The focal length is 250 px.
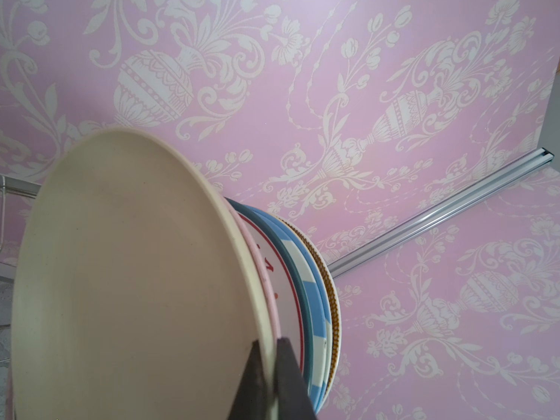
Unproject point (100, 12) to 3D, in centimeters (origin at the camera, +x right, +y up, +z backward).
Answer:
(-18.3, 18.7, -24.6)

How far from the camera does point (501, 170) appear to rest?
0.626 metres

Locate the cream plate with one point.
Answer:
(125, 282)

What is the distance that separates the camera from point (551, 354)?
48.2 centimetres

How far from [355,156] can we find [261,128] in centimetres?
19.6

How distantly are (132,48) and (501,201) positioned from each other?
79.0cm

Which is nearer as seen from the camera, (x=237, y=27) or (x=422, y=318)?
(x=237, y=27)

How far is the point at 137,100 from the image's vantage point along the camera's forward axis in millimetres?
309

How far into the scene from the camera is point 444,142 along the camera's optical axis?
1.701ft

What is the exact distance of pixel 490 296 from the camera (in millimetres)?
559

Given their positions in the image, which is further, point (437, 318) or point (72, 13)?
point (437, 318)

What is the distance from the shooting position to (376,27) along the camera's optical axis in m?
0.337

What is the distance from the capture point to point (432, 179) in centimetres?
59.1

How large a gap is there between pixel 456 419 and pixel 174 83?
2.396 ft

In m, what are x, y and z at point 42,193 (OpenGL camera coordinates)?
(-0.143, 0.009, -0.144)

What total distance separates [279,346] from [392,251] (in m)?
0.685

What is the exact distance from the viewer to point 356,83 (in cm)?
38.3
